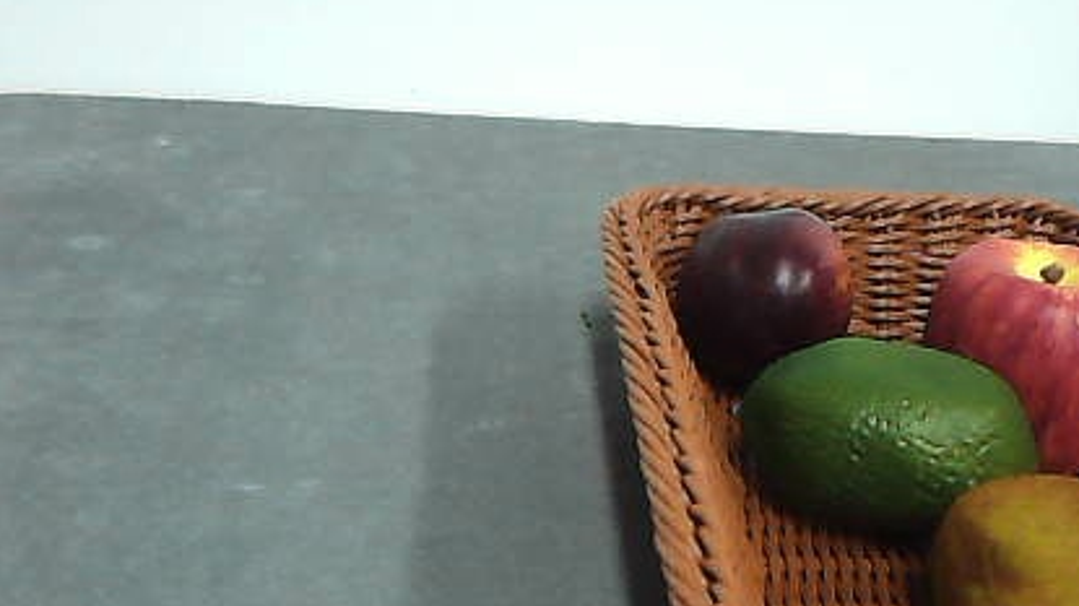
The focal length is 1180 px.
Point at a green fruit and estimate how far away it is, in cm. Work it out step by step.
Pixel: (864, 435)
Edge pixels: (757, 474), (1011, 389)
Span in pixels = √((1011 − 757)² + (474 − 389)²) = 268 px
Physical span ≈ 7.6 cm
Distance = focal length × physical span / span in pixels = 1180 × 7.6 / 268 = 33.5 cm
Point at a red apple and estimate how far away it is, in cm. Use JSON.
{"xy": [1062, 318], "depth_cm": 34.8}
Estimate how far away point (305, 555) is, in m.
0.342
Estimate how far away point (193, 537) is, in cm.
34.5
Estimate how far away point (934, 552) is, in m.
0.307
